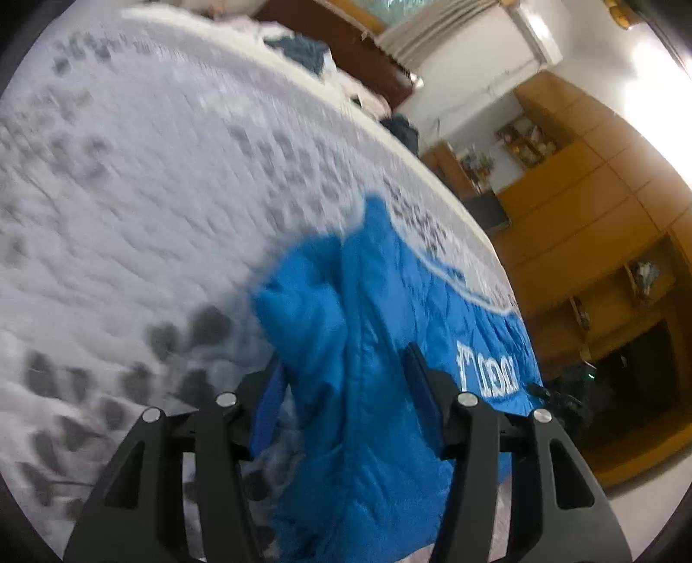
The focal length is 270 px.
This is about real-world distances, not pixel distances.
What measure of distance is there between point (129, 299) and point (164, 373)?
4.2 cm

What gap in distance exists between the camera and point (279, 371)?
0.333 ft

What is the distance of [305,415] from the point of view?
0.370 feet

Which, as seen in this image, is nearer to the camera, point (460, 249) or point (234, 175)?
point (234, 175)

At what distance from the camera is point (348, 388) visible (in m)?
0.114

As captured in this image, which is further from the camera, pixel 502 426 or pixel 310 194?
pixel 310 194

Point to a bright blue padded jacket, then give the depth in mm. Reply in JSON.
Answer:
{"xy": [389, 303], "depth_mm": 142}

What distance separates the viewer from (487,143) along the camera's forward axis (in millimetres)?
2642

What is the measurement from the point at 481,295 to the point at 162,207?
1.812 ft

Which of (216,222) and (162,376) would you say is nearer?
(162,376)

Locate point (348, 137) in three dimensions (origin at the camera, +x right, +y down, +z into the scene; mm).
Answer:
(2, -250, 401)

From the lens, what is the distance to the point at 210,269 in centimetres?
14.6

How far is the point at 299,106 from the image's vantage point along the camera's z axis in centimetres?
33.7

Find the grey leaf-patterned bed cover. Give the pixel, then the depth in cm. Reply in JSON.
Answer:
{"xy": [151, 195], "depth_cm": 13.2}

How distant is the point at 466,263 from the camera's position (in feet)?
1.754

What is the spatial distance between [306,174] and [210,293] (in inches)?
7.06

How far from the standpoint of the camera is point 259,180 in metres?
0.211

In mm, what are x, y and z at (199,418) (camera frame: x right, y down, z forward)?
(-44, 39, 63)

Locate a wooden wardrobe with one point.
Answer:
[584,195]

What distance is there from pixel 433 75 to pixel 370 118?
2428 millimetres
